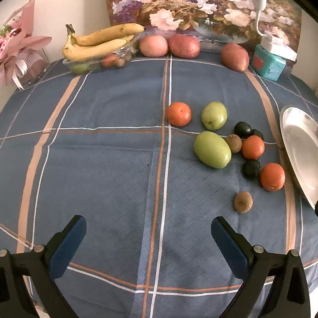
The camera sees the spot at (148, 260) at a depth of 142 mm.
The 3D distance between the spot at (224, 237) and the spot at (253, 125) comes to 216 mm.
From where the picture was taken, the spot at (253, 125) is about 222 mm away.
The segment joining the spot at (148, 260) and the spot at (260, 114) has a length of 302 mm.
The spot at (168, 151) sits 202 mm from the camera.
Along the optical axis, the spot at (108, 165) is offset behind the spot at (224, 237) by 113 mm.
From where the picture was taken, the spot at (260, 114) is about 232 mm away.
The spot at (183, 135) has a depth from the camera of 213 mm.
